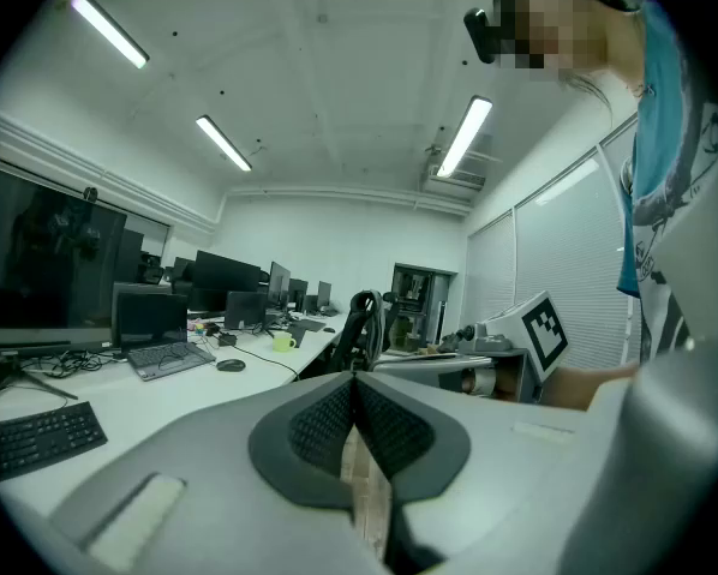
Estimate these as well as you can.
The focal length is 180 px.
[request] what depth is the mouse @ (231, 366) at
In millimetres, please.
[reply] I'd estimate 547 millimetres.
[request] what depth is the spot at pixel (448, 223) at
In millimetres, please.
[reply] I'd estimate 3067 millimetres.
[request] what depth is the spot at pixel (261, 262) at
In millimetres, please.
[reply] I'd estimate 3164 millimetres.
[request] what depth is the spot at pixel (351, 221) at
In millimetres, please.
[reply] I'd estimate 3150 millimetres.
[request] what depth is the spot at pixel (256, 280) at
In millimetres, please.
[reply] I'd estimate 1364 millimetres.
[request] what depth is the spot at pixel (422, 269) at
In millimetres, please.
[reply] I'd estimate 3174 millimetres.
